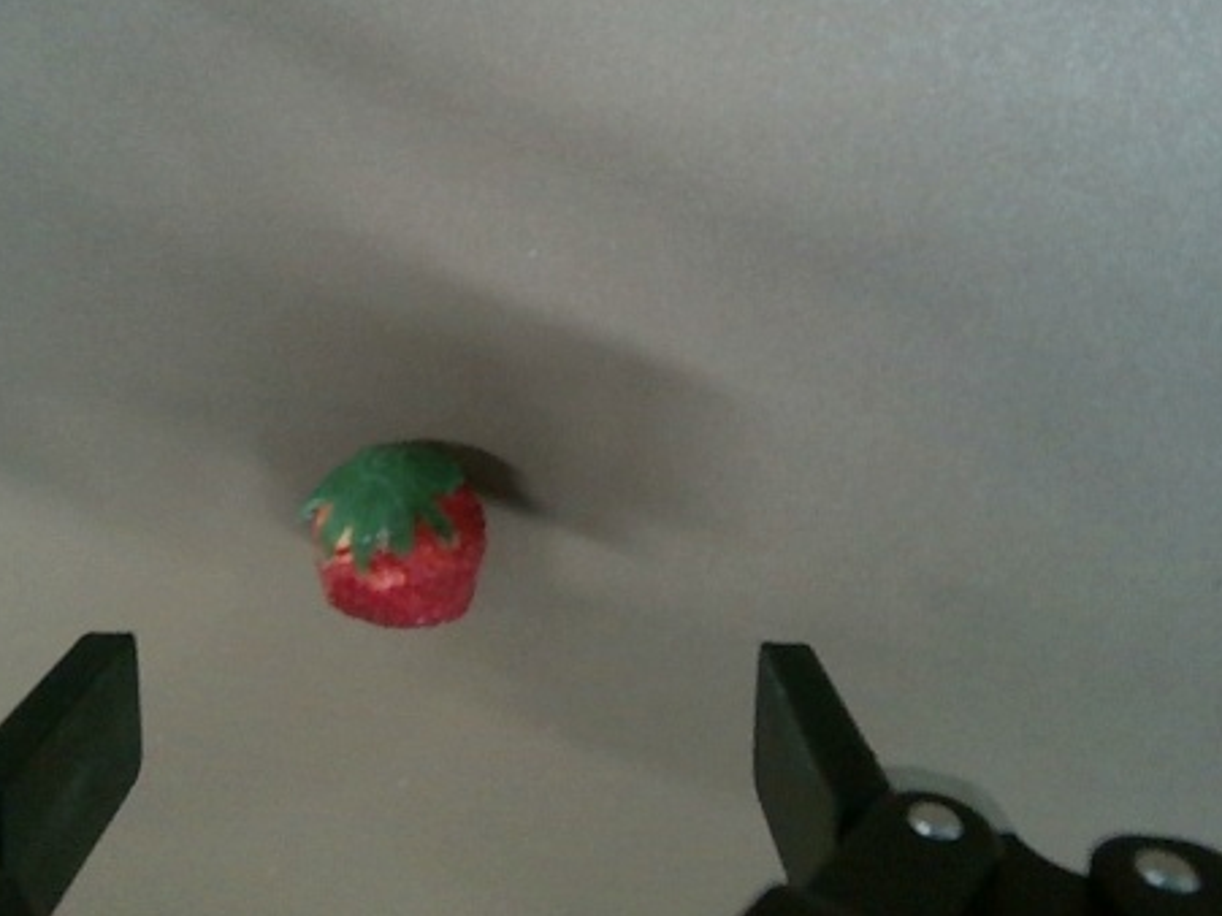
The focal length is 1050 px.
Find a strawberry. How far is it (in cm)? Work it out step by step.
Pixel: (394, 516)
Endpoints: (373, 449), (427, 625)
Size in pixels = sqrt((427 - 373)^2 + (625 - 449)^2) = 184 px
True size ≈ 3.2 cm
Depth = focal length * true size / size in pixels = 1050 * 3.2 / 184 = 18.3 cm
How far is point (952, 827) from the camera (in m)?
0.102
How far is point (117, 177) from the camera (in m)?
0.183
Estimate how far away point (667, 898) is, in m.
0.224
